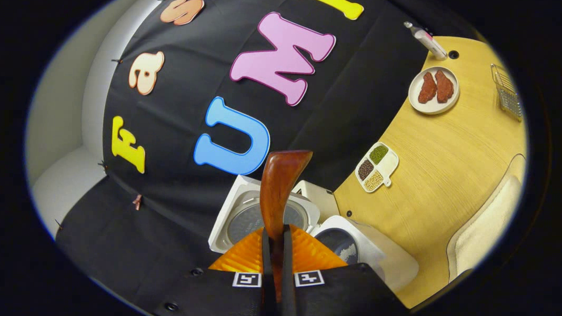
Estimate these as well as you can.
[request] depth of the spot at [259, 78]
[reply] Approximately 0.556 meters
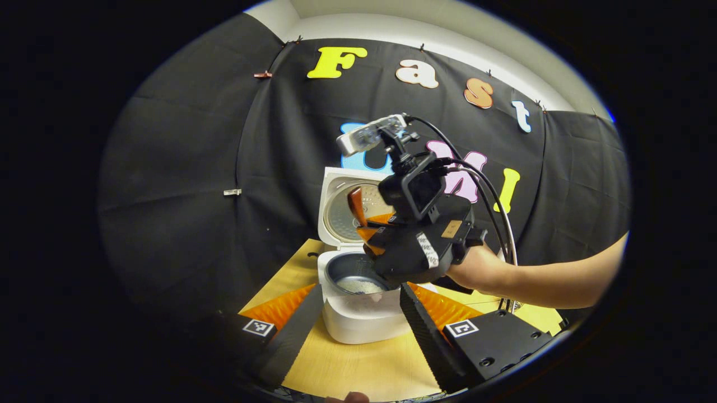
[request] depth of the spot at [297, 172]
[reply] Approximately 0.790 meters
